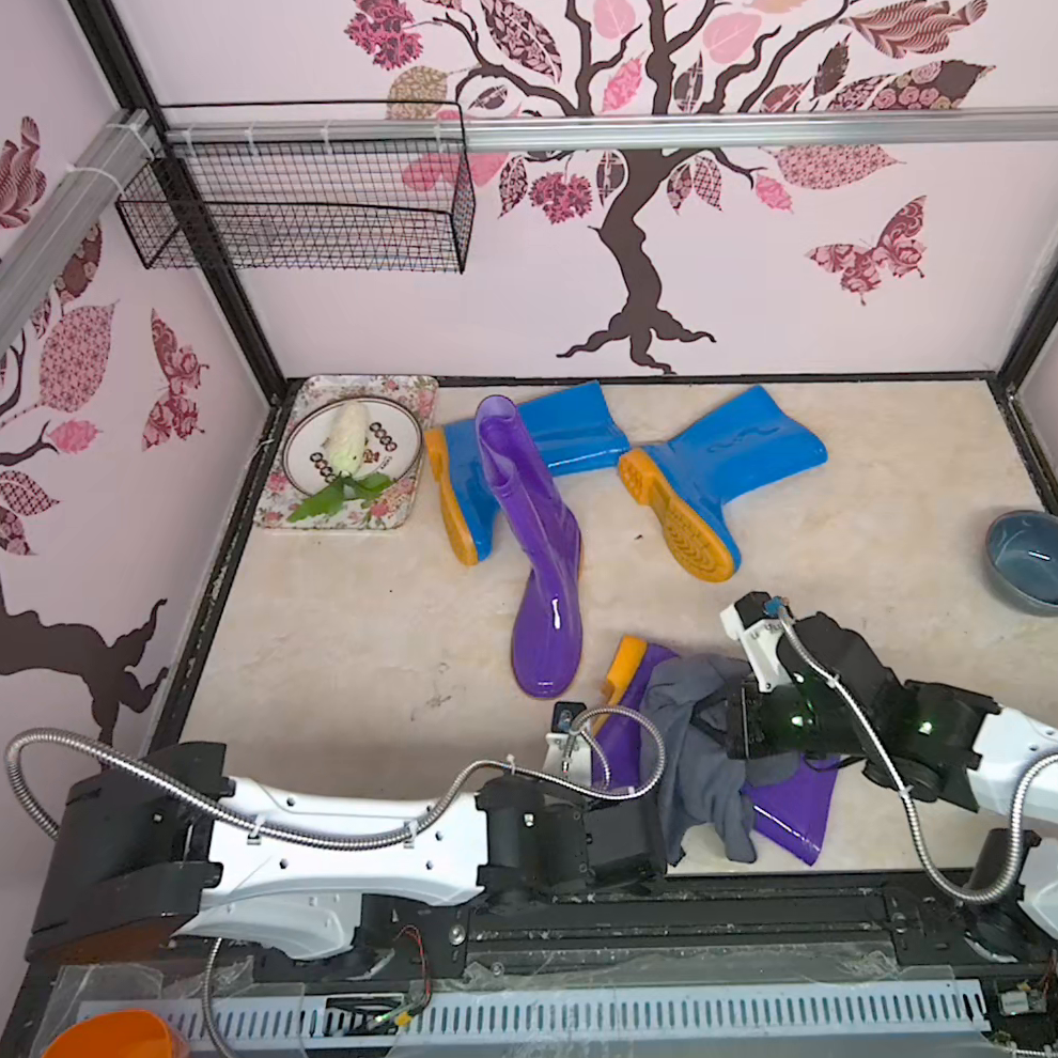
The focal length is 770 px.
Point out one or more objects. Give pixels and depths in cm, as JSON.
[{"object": "orange round object", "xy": [128, 1033], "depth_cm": 64.4}, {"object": "white patterned plate", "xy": [394, 441], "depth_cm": 113.9}, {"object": "grey-blue bowl", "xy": [1038, 563], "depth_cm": 100.5}, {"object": "black wire basket", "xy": [317, 176], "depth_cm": 94.8}, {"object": "floral square tray", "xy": [347, 453], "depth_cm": 108.3}, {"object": "white slotted cable duct", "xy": [248, 1023], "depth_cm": 70.8}]
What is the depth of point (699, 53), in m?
0.898
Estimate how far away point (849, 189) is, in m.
1.041
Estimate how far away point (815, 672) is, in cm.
59.4
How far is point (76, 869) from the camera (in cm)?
44.3
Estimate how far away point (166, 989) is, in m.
0.720
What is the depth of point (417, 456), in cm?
110.7
